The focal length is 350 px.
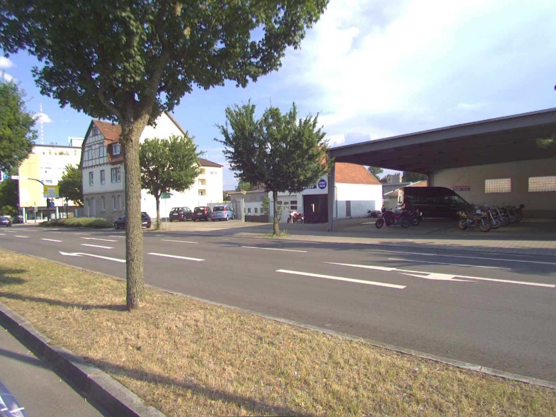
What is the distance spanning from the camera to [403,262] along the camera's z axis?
9701 millimetres

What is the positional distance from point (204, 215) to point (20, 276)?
91.1 ft

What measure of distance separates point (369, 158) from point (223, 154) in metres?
9.82

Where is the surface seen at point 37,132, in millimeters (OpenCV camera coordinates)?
(-8880, -2720, 12438)

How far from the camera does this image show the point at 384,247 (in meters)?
13.7

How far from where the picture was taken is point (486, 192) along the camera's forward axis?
109ft

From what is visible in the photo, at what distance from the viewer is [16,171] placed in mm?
11809

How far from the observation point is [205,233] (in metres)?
23.4

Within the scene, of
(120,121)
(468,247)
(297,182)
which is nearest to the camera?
(120,121)

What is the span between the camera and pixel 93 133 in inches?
1574

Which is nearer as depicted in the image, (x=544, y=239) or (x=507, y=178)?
(x=544, y=239)

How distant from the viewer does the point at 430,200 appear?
89.7 feet

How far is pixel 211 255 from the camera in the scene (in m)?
11.7

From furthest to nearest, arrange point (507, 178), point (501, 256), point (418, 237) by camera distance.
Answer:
point (507, 178) > point (418, 237) > point (501, 256)

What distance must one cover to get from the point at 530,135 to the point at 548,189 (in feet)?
51.2

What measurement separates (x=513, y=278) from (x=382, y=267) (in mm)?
2634

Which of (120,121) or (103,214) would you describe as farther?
(103,214)

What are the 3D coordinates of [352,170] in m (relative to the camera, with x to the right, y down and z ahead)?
(8.32, -4.10, 38.98)

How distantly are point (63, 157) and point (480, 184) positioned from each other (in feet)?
232

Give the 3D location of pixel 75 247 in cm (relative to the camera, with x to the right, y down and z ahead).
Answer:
(-904, 171, 1514)

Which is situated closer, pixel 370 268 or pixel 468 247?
pixel 370 268

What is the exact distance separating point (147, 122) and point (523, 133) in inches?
796

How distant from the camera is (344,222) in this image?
3003 cm
